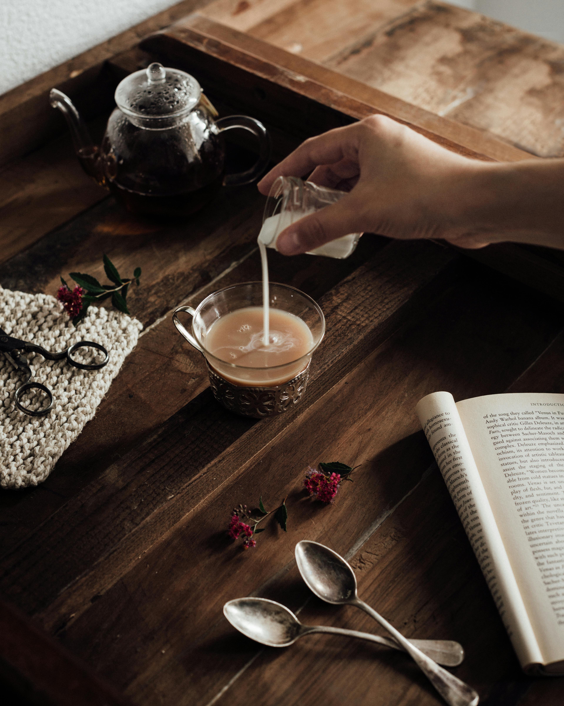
1. As seen in the photo, which lies farther from the camera: the metal filigree cup holder @ [229, 372] or the glass teapot @ [161, 145]?
glass teapot
2. Estimate depth: the silver spoon @ [285, 625]. I need it in mm.
537
3. Pixel [192, 521] — depth? I need it in mm.
590
4. How far back from the lens is the curled book page @ [477, 519]? I need it in mm.
569
5. How far off is pixel [372, 527] from whoever took this picture? I need it in mm.
586
6. Find out if pixel [254, 475] is farther than 1000 millimetres from the camera
no
7. Calculate the distance from the metal filigree cup holder @ [229, 372] to the glass teapot @ [161, 145]. I need it in mm.
217
